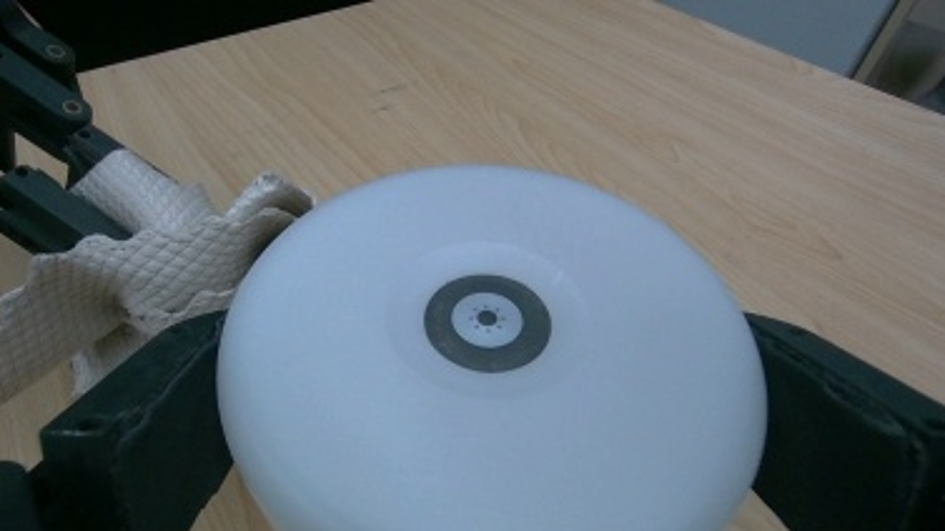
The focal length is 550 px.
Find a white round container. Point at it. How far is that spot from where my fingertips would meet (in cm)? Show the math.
Where the fingertips would meet: pixel (473, 331), depth ≈ 11.2 cm
White round container: pixel (492, 374), depth ≈ 6.9 cm
Forward = object depth − fingertip depth = 6.9 − 11.2 = -4.3 cm
Right of the fingertips ≈ -0.1 cm
Down from the fingertips ≈ 0.3 cm
Total distance = √(forward² + right² + down²) = √((-4.3)² + (-0.1)² + 0.3²) = 4.3 cm
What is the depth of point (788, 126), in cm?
34.5
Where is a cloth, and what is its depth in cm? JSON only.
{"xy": [111, 291], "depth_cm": 13.4}
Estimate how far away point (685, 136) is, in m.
0.34
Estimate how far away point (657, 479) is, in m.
0.06
